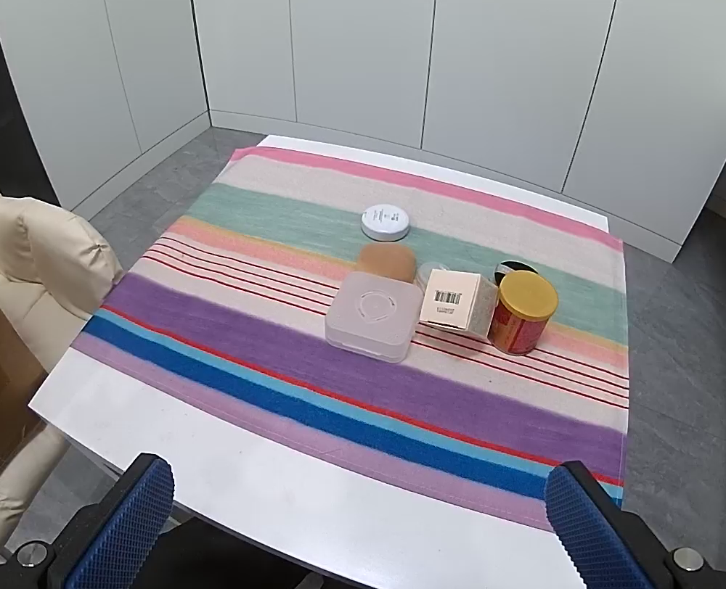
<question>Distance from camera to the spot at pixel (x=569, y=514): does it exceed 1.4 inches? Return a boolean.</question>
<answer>true</answer>
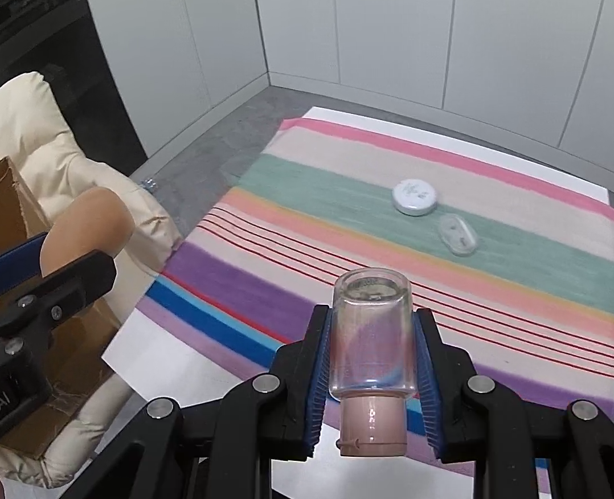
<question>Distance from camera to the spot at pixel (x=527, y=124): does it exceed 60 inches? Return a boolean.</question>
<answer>false</answer>
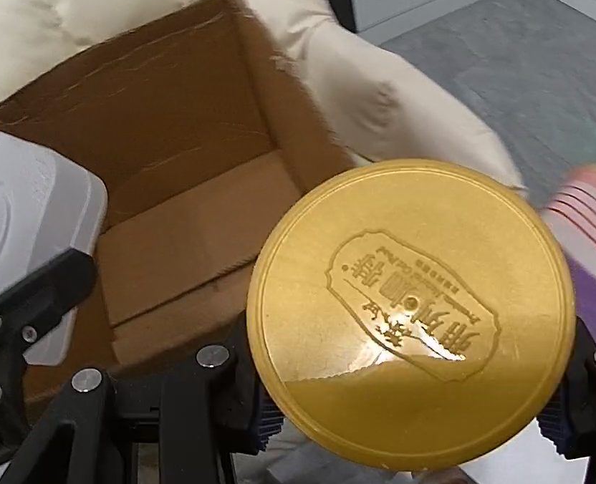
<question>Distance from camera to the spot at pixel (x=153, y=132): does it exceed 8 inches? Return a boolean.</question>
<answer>true</answer>
